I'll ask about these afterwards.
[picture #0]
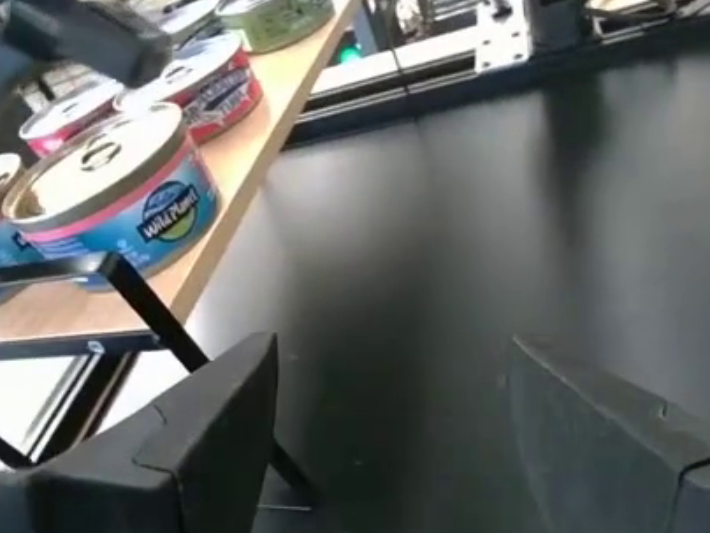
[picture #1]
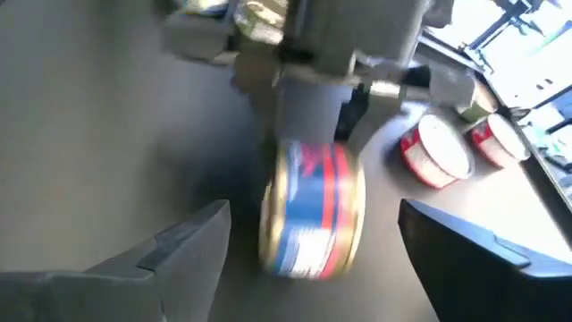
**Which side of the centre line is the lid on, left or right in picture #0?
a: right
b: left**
b

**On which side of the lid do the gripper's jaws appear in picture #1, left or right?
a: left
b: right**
a

